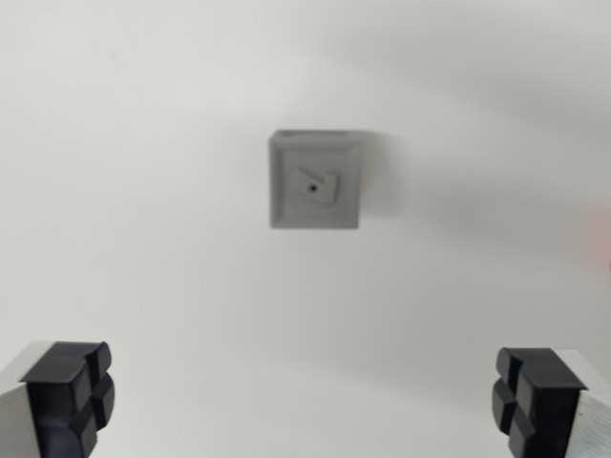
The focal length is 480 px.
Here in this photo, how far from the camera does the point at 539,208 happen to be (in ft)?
1.11

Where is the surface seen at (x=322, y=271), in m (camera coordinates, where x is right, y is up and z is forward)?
(0.007, -0.030, 0.355)

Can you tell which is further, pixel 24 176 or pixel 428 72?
pixel 24 176

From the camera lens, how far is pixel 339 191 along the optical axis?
289mm

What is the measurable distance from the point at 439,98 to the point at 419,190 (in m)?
0.06

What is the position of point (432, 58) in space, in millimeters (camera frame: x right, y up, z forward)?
(77, 111, 314)

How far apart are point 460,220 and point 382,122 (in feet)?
0.29

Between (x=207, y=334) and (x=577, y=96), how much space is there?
0.31 metres

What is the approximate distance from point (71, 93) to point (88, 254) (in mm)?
112

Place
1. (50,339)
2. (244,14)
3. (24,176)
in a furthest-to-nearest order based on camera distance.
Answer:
(50,339) > (24,176) > (244,14)

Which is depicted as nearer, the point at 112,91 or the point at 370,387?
the point at 112,91

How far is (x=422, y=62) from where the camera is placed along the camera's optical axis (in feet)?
1.03

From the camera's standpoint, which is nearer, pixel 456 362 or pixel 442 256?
pixel 442 256

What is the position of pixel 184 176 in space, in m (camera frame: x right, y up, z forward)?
(-0.089, 0.037, 0.337)

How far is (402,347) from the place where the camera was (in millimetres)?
371

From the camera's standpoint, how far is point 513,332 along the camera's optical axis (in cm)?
36.6

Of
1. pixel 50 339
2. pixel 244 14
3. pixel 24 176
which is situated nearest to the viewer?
pixel 244 14

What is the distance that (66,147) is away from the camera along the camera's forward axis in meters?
0.33

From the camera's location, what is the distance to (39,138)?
33.1 centimetres

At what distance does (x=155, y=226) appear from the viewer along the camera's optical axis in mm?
347

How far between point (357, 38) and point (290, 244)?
14.6 cm

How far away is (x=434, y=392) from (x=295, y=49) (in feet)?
0.90

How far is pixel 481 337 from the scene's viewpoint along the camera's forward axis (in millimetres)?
367
